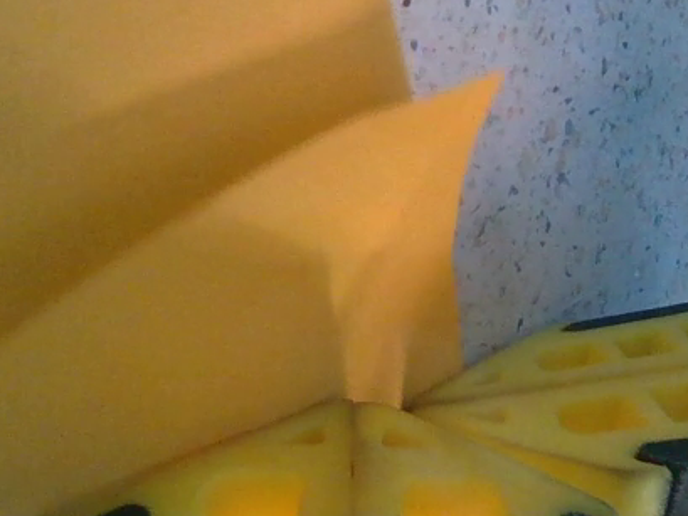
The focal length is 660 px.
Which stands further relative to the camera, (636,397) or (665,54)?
(665,54)

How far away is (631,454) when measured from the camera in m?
0.08

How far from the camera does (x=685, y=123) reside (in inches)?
5.95

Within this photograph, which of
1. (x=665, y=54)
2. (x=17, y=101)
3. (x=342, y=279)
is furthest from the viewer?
(x=665, y=54)

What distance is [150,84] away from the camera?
6.8cm

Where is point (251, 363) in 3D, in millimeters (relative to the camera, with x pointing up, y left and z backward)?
(-13, 11, -82)

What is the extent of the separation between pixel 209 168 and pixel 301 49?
0.02m

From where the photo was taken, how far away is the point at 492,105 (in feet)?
0.34

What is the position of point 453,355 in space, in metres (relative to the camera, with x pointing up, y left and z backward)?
(-0.016, -0.018, -0.109)

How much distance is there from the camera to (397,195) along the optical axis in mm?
92

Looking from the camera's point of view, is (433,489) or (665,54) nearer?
(433,489)

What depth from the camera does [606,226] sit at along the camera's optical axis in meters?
0.14

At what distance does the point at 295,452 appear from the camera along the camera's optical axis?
7.7cm

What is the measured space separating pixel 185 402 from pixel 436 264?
4.4 cm

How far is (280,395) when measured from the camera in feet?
0.28

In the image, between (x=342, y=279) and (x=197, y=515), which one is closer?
(x=197, y=515)

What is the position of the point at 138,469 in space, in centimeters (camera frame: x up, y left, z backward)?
(-2.4, 2.3, -7.5)

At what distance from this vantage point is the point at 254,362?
82 millimetres

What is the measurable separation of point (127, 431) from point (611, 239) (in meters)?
0.11

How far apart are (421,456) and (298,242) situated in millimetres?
29

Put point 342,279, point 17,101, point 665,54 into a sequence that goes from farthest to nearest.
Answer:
1. point 665,54
2. point 342,279
3. point 17,101

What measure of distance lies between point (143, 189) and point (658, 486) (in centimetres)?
6.5
